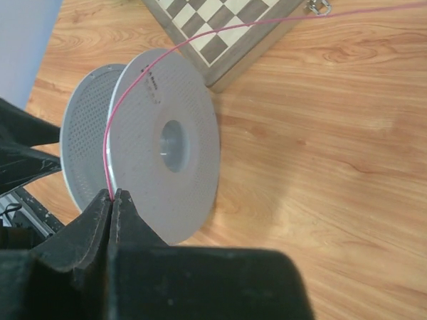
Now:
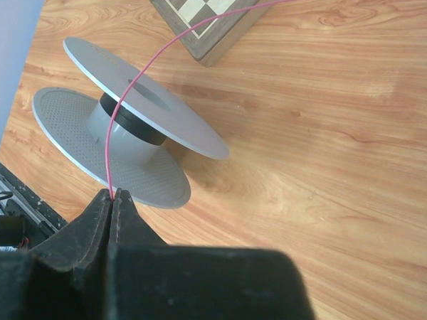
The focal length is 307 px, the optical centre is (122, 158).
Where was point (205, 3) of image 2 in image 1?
[216, 34]
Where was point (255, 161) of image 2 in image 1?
[262, 185]
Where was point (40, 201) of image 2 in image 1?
[48, 214]
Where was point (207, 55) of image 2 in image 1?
[217, 83]
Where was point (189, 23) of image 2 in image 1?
[200, 51]
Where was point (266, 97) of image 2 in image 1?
[273, 125]
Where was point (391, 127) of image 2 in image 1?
[390, 160]
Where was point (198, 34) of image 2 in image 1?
[209, 62]
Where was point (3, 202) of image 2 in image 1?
[11, 214]
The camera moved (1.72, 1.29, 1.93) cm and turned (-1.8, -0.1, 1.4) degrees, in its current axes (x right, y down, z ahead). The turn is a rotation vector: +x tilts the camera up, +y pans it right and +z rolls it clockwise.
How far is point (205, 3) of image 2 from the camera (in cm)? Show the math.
Same point in image 1: (216, 34)
Lens distortion: small
Without the rotation = (216, 34) rotated by (1.8, 0.1, -1.4) degrees = (215, 20)
Disparity in y = 20 - 3 = 17 px
Pixels from centre = 20 - 158 = -138 px
Depth = (focal length * move down - pixels from centre * move ahead) / disparity = (307 * 1.29 - (-138) * 1.93) / 17 = (396.03 - (-266.34)) / 17 = 662.37 / 17 = 39.0 cm
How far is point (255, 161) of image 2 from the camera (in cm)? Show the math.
Same point in image 1: (262, 185)
Lens distortion: small
Without the rotation = (262, 185) rotated by (1.8, 0.1, -1.4) degrees = (263, 172)
Disparity in y = 172 - 161 = 11 px
Pixels from centre = 172 - 158 = 14 px
Depth = (focal length * move down - pixels from centre * move ahead) / disparity = (307 * 1.29 - 14 * 1.93) / 11 = (396.03 - 27.02) / 11 = 369.01 / 11 = 33.5 cm
